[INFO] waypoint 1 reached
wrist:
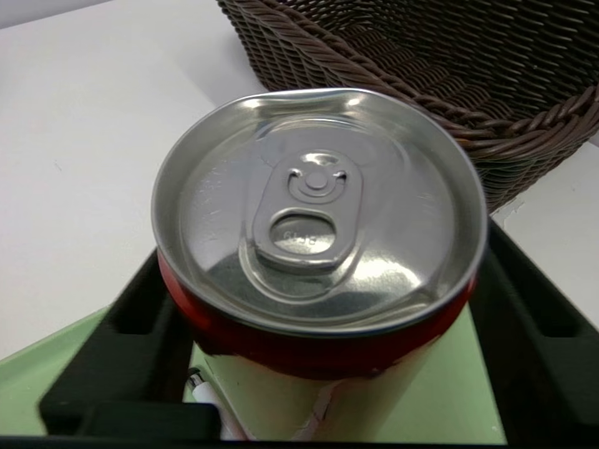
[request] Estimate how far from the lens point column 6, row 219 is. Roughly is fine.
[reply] approx. 26 centimetres
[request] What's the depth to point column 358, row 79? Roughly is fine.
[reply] approx. 18 centimetres
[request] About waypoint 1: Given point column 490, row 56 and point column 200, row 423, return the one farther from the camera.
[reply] point column 490, row 56
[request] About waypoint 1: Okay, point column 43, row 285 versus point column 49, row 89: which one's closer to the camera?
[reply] point column 43, row 285
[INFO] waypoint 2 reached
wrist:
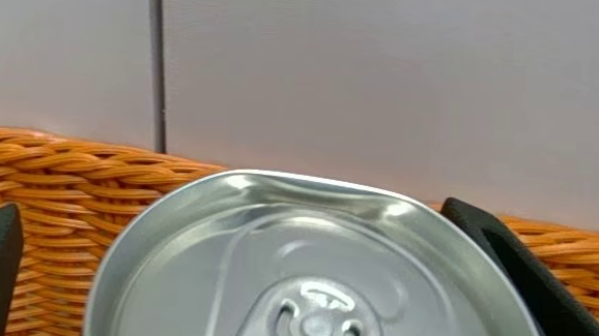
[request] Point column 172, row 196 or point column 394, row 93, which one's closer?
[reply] point column 172, row 196
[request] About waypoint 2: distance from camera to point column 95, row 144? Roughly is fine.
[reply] approx. 21 centimetres
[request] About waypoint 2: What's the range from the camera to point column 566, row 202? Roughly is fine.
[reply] approx. 21 centimetres
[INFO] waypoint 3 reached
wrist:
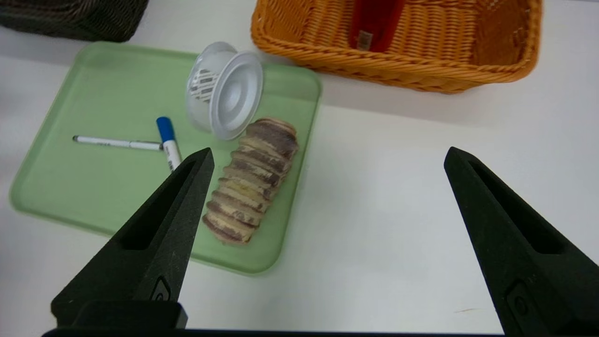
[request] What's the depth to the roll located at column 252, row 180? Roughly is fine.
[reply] approx. 33 centimetres
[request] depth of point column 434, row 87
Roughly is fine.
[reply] approx. 37 centimetres
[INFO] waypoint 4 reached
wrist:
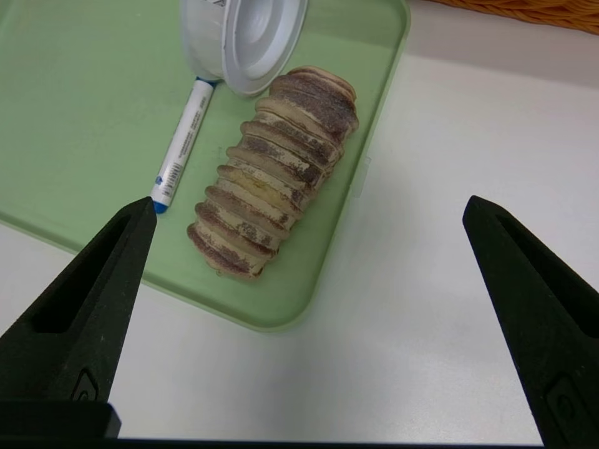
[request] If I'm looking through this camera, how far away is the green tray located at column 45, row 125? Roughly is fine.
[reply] approx. 34 centimetres
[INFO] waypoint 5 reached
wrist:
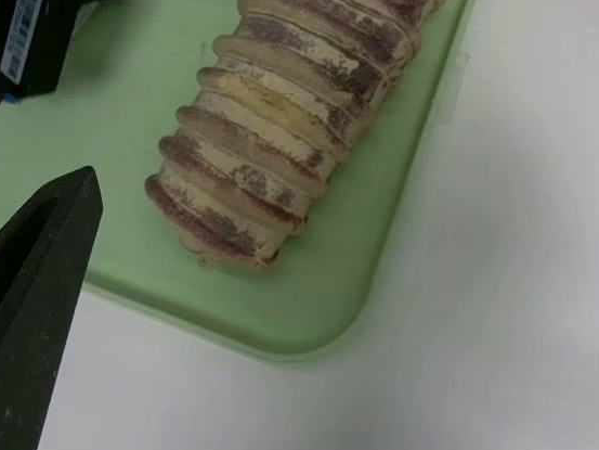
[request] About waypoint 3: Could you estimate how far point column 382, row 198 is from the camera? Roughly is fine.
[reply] approx. 35 centimetres
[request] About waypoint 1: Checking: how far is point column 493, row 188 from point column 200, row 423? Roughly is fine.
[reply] approx. 19 centimetres
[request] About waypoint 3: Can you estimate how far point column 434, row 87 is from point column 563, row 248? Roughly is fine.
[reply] approx. 33 centimetres
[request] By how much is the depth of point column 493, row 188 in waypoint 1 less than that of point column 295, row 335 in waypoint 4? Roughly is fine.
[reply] 7 centimetres
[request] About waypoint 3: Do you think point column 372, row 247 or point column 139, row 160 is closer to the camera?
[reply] point column 372, row 247
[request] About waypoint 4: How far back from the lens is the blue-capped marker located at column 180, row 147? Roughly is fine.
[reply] approx. 31 centimetres
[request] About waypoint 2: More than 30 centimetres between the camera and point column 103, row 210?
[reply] no
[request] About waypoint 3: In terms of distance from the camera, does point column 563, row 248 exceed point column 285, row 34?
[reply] no
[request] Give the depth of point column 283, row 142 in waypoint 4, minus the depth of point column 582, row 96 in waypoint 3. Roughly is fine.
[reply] -10 centimetres
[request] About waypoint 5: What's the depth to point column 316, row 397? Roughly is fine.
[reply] approx. 27 centimetres
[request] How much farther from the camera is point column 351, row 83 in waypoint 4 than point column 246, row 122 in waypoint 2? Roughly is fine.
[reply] 10 centimetres
